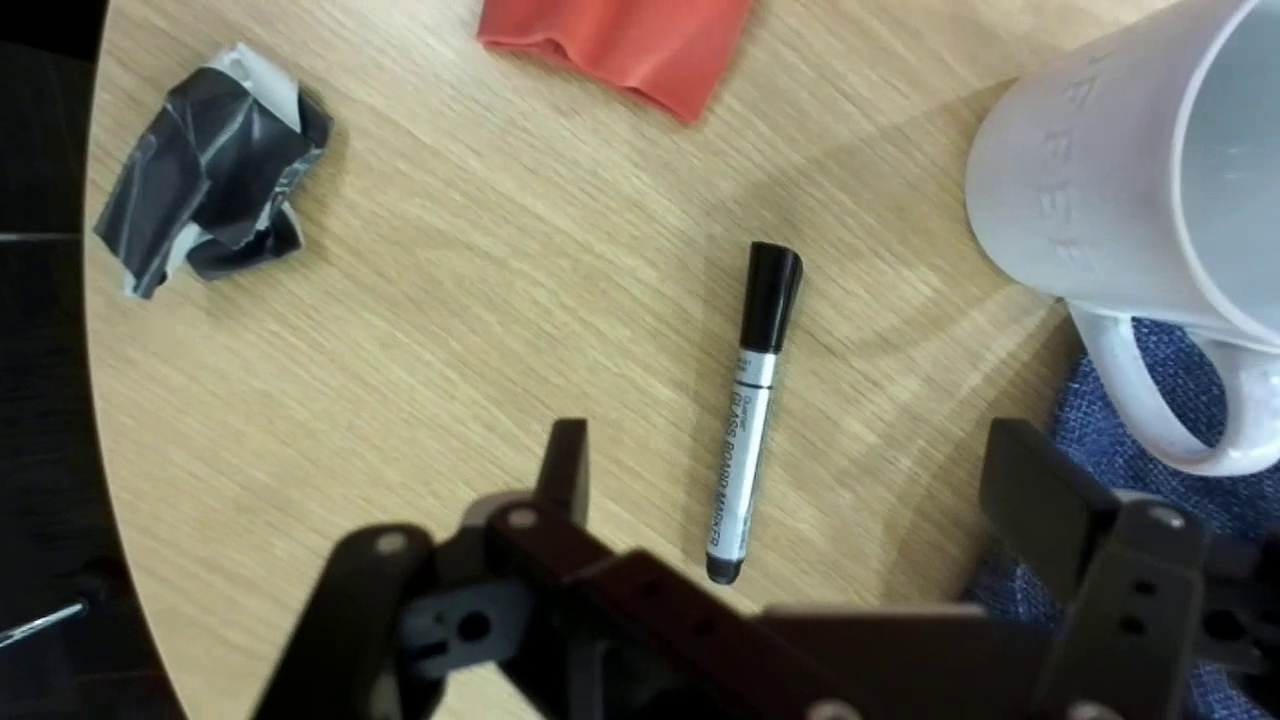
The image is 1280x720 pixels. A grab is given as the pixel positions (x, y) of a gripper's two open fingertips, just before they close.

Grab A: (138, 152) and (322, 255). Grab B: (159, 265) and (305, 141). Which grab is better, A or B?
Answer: A

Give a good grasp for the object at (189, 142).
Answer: [[166, 77], [290, 265]]

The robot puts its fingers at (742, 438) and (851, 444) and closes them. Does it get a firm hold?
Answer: No

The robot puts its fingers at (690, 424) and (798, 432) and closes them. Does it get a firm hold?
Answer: Yes

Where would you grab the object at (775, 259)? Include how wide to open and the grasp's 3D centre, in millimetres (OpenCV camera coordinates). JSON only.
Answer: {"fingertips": [[697, 412], [794, 423]], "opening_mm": 38, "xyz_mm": [39, 22, 287]}

